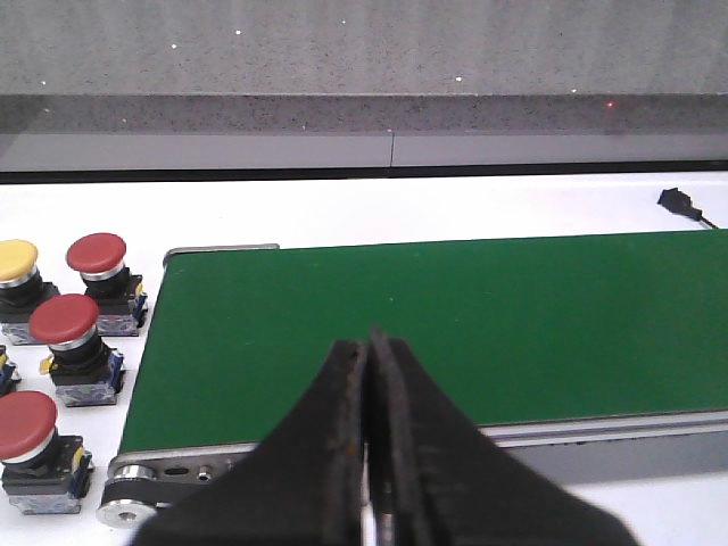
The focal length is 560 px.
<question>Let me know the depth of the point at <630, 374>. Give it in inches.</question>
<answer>12.6 inches.</answer>
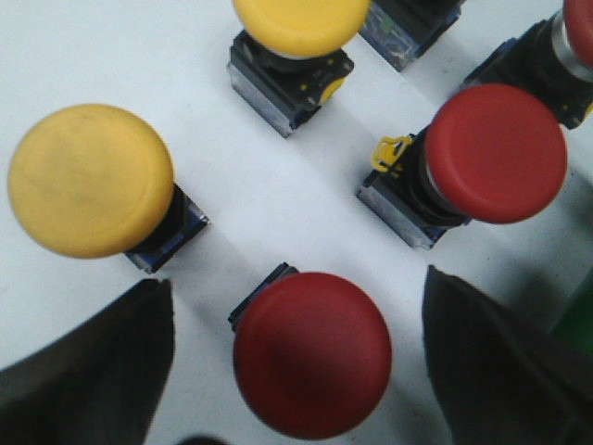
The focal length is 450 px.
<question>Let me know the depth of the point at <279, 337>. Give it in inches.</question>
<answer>4.2 inches.</answer>
